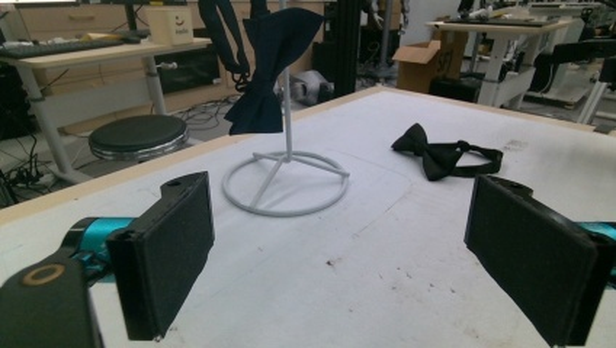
(1) Assess if the surface at <464, 319> is at a larger distance from the camera than the surface at <605, 176>. (yes/no)
Solution: No
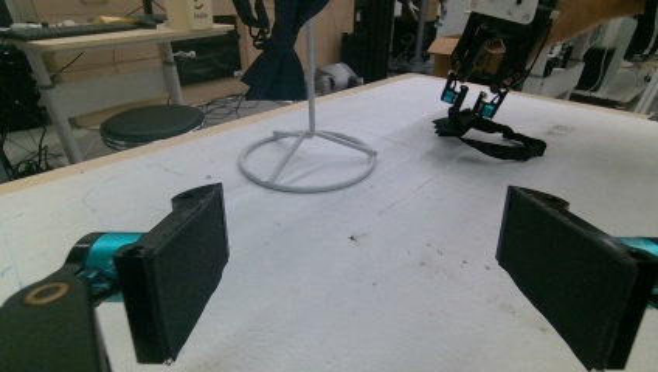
(2) Assess if the surface at <173, 334> is at a larger distance from the camera than the surface at <467, 225>. (yes/no)
Solution: No
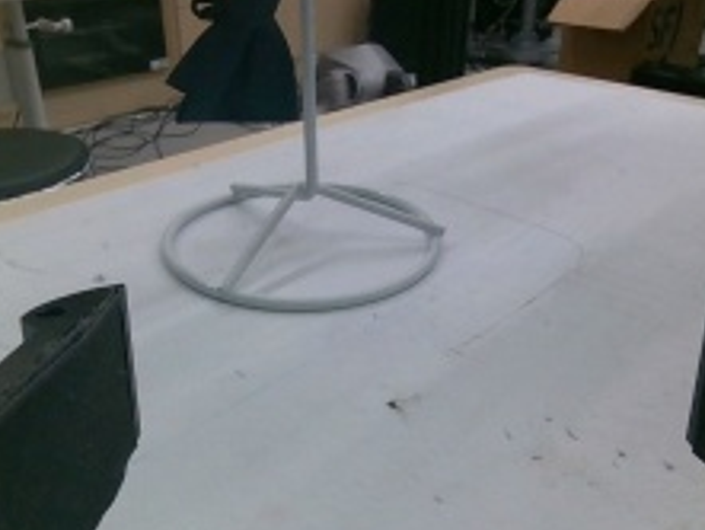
(3) Assess if the surface at <43, 451> is at a larger distance from the camera than the surface at <180, 327>. (yes/no)
Solution: No
